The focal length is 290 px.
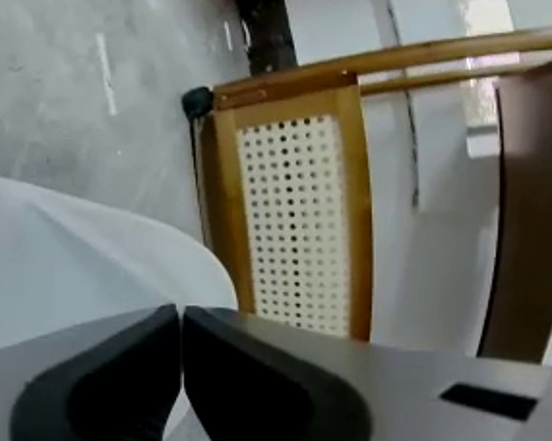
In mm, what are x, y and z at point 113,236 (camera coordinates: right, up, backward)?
(-125, -17, -206)

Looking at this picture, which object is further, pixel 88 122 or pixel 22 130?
pixel 88 122

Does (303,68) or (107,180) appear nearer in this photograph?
(107,180)

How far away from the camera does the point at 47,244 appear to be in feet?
0.487

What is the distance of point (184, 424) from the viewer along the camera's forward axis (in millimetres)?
325

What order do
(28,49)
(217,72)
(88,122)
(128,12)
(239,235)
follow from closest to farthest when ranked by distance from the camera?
(28,49)
(88,122)
(128,12)
(239,235)
(217,72)

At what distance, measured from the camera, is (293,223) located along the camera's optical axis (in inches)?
12.52

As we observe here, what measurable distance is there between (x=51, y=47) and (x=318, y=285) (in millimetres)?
332

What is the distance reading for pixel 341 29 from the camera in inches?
19.30

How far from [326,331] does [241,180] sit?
19.3cm

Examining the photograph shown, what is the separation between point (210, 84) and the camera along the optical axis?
383mm

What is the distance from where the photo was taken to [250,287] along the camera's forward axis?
34.6 centimetres

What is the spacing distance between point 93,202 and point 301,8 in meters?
0.534

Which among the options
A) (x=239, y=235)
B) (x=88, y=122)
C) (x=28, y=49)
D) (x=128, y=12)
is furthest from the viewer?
(x=239, y=235)

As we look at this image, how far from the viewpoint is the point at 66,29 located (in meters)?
0.153

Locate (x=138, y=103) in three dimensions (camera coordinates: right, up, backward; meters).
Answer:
(-0.127, 0.111, -0.240)

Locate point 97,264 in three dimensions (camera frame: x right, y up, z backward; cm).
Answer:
(-12.8, -3.7, -19.0)

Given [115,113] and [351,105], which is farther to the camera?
[351,105]

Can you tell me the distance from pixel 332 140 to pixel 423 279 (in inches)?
18.18

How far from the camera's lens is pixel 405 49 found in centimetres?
25.4

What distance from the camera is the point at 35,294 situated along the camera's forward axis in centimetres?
14.2

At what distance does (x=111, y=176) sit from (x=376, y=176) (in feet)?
1.624

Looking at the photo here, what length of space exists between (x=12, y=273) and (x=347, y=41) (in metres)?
0.596
